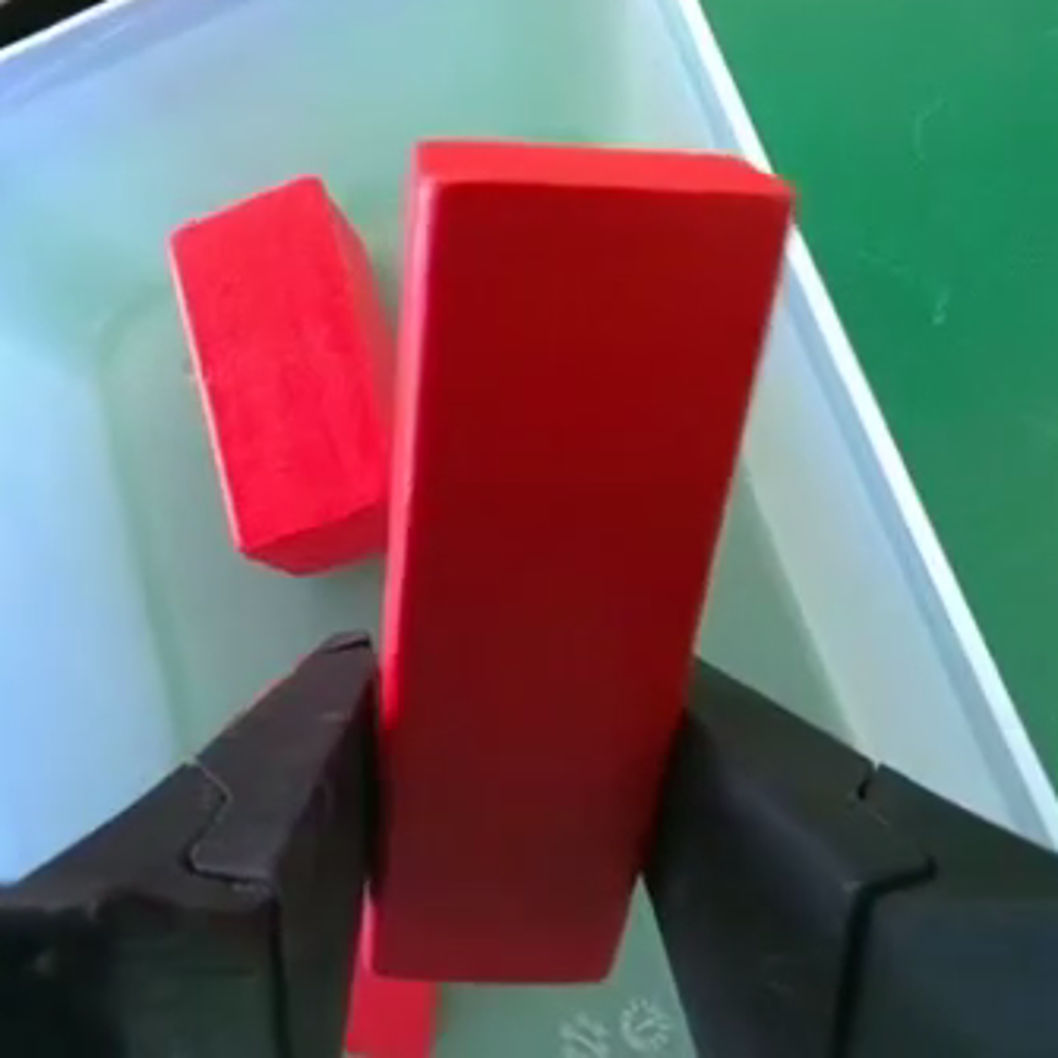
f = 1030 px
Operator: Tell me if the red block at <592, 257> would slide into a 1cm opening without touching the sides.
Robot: no
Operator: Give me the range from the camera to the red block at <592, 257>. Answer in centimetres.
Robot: Estimated at 6.8cm.
